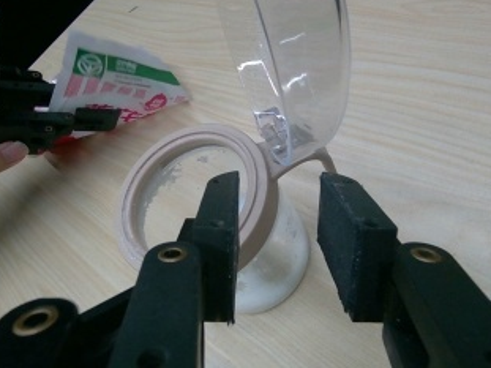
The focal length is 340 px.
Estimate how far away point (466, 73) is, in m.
0.241
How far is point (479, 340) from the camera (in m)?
0.049
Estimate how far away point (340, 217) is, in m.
0.086
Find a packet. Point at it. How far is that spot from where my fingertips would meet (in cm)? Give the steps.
Where the fingertips would meet: at (277, 204), depth ≈ 11.2 cm
Packet: at (112, 76), depth ≈ 28.4 cm
Forward = object depth − fingertip depth = 28.4 − 11.2 = 17.2 cm
Right of the fingertips ≈ -12.3 cm
Down from the fingertips ≈ -9.4 cm
Straight-line distance = √(forward² + right² + down²) = √(17.2² + (-12.3)² + (-9.4)²) = 23.1 cm
